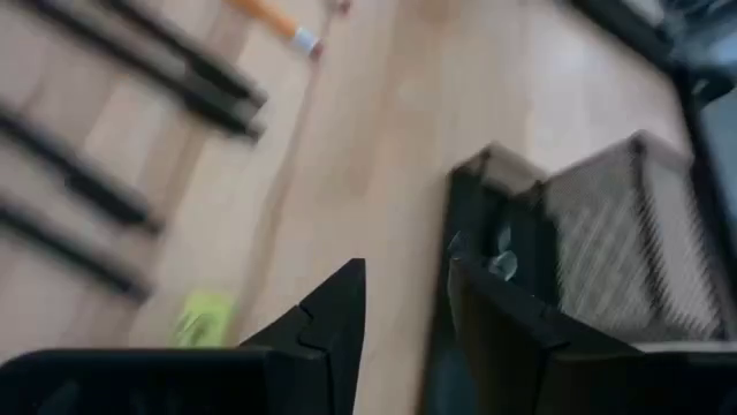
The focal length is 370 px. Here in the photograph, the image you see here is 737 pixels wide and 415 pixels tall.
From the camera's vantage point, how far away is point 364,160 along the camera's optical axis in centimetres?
23.4

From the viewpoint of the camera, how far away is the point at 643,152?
20.3 centimetres

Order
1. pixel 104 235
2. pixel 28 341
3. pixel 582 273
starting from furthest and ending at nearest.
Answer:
1. pixel 582 273
2. pixel 104 235
3. pixel 28 341

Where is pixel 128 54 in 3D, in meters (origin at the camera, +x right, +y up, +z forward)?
(-0.122, 0.077, 0.185)

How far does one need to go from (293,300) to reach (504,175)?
0.530 ft

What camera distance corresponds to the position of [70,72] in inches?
6.74

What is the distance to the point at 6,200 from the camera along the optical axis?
0.478 ft

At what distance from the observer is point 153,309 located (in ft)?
0.519

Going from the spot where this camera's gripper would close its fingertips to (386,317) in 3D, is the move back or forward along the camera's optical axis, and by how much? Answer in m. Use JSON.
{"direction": "forward", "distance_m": 0.099}

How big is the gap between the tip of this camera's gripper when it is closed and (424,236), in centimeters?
13.1

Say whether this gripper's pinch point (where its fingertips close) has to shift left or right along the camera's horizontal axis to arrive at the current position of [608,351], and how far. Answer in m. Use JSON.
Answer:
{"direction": "right", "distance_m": 0.025}

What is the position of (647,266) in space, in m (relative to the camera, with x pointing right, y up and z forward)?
(0.138, -0.029, 0.184)

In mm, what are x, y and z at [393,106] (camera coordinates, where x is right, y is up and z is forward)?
(15, 71, 260)

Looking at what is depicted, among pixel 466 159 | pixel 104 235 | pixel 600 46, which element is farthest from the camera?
pixel 600 46

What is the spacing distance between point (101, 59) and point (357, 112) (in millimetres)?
138

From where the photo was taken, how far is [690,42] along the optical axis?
538 millimetres

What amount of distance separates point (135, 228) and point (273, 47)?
13.3cm

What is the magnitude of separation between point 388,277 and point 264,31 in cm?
16.8

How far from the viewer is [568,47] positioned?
41.3 centimetres

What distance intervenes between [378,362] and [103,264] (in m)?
0.137

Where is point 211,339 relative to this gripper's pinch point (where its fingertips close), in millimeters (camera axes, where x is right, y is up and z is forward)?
(-81, -39, 54)

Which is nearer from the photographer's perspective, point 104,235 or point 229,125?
point 104,235

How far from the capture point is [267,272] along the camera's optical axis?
0.609 ft

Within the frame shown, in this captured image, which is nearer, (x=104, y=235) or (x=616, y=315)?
(x=104, y=235)

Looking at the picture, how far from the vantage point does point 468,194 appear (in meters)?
0.256

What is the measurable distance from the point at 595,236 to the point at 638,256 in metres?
0.030

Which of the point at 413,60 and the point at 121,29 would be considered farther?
the point at 413,60
